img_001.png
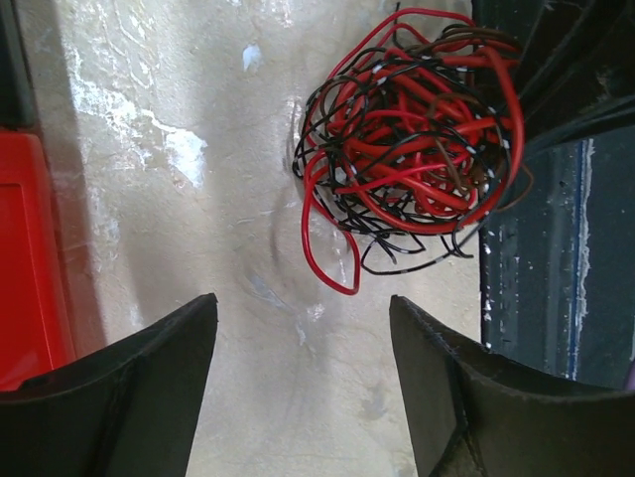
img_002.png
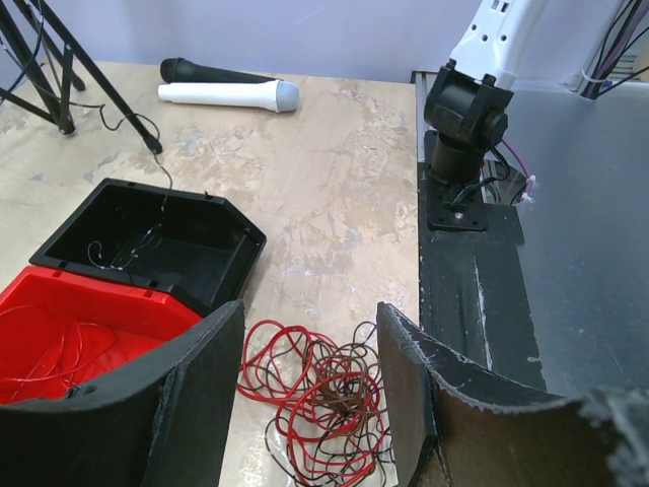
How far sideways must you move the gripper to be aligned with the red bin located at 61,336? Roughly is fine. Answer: 26 cm to the left
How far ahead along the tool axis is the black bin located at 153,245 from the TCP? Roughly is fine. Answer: 23 cm
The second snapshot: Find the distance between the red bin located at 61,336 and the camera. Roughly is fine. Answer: 38 cm
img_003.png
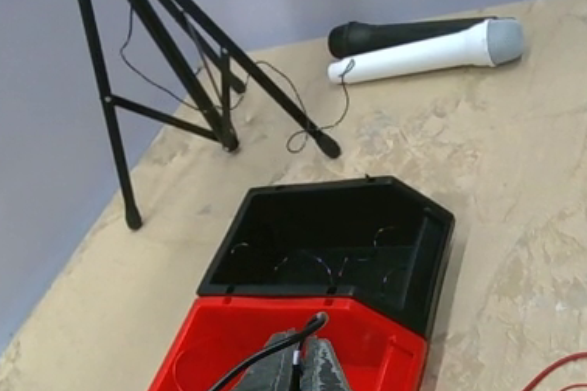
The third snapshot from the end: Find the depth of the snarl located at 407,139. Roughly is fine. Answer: 13 cm
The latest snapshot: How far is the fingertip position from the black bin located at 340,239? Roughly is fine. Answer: 41 cm
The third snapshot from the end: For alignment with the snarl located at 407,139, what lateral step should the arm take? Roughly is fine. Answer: 4 cm to the right
